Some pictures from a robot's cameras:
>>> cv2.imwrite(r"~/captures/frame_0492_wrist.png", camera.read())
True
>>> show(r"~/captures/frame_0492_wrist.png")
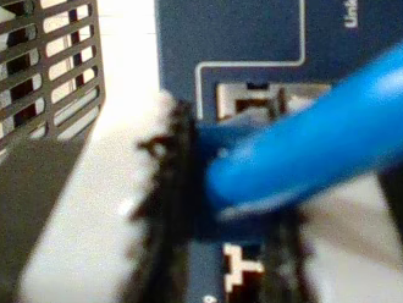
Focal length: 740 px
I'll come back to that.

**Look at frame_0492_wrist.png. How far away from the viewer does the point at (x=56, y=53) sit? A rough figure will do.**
445 mm

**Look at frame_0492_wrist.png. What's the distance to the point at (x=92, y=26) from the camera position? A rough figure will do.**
502 mm

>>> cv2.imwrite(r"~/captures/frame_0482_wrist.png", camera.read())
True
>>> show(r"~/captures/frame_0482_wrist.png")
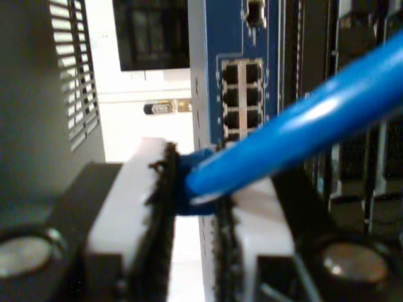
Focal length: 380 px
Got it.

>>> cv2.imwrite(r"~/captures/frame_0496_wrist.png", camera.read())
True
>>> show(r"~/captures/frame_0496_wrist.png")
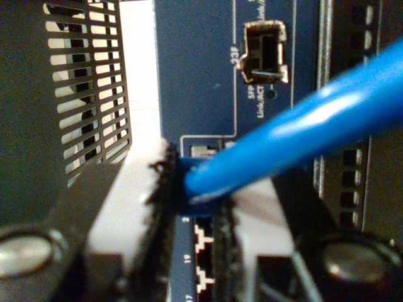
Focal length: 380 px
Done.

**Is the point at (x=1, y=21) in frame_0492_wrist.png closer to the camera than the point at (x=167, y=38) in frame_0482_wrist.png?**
yes

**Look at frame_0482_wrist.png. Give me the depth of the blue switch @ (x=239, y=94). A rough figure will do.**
239 mm

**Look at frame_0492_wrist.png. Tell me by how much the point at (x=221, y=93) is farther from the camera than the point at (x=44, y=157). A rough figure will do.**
24 mm

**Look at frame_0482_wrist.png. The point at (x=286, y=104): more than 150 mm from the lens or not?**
yes

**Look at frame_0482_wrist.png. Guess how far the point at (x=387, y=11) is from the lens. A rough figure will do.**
224 mm

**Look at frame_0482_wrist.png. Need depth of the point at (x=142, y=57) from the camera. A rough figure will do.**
2516 mm

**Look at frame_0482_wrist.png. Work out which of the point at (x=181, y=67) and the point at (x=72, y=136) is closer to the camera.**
the point at (x=72, y=136)

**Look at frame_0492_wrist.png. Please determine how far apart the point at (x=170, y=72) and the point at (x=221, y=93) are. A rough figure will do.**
8 mm

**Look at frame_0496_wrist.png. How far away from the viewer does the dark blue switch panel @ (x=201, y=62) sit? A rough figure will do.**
104 mm

